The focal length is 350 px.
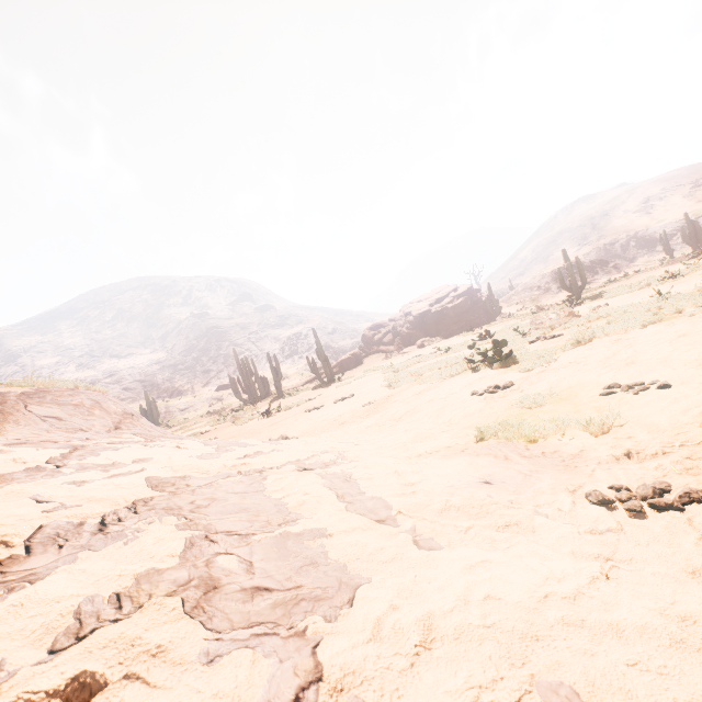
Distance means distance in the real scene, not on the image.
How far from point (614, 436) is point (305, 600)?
2.83m

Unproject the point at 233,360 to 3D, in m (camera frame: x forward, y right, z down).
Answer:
(65.38, -21.96, 1.74)

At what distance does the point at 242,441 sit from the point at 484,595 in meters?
4.09

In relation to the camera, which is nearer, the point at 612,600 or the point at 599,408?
the point at 612,600

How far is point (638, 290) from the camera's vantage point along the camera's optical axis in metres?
14.3

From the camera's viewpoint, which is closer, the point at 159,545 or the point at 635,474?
the point at 159,545

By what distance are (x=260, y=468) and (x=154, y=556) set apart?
129 centimetres

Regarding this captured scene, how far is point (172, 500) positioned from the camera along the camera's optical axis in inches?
69.1

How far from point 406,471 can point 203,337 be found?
76.7 m

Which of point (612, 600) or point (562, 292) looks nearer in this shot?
point (612, 600)

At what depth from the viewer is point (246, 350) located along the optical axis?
67500mm

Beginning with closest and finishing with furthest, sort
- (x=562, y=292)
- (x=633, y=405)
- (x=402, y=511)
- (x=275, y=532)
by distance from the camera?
(x=275, y=532) < (x=402, y=511) < (x=633, y=405) < (x=562, y=292)

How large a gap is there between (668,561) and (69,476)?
9.34ft

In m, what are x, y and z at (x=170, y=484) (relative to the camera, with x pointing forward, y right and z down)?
(2.01, -1.03, 0.76)

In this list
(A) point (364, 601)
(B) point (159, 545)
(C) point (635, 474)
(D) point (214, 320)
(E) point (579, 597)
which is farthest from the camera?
(D) point (214, 320)

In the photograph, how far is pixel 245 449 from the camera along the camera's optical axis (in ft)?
11.2

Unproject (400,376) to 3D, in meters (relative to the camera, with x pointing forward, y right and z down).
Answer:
(11.95, 1.70, 0.88)

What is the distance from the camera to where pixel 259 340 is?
69.9 m

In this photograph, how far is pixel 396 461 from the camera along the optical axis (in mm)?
2840

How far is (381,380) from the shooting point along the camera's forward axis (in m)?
14.1

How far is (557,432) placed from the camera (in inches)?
125

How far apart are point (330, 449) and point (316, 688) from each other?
118 inches

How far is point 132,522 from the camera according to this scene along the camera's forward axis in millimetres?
1479
